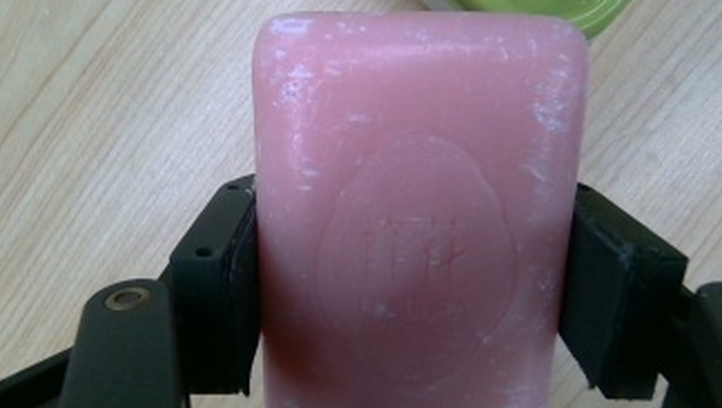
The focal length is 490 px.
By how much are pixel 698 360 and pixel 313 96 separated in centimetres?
6.3

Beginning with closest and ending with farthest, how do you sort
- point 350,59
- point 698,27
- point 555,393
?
1. point 350,59
2. point 698,27
3. point 555,393

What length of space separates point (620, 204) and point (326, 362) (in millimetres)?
123

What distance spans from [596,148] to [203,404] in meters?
0.16

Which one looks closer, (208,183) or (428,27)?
(428,27)

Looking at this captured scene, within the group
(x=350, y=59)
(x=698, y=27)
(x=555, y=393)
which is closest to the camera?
(x=350, y=59)

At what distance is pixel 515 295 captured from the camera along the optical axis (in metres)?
0.07

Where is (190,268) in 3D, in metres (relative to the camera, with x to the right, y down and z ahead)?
(-0.024, 0.009, 0.068)

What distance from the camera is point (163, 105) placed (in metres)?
0.15

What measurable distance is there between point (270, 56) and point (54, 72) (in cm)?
12.3

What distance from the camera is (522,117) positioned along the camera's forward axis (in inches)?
2.71

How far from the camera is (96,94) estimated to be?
0.15m

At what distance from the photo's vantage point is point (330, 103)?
6.9 cm

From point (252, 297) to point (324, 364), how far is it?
1.6cm

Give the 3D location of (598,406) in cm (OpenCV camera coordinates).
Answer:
(8.5, 7.3, 17.4)

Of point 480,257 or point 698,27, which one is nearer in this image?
point 480,257

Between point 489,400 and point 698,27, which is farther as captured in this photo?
point 698,27

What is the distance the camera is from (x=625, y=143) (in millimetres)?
154

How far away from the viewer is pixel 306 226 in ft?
0.24

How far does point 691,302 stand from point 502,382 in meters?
0.03

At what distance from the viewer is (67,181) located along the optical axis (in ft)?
0.53

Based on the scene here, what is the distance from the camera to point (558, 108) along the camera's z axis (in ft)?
0.23

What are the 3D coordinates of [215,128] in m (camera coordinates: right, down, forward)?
(-0.047, -0.025, 0.156)
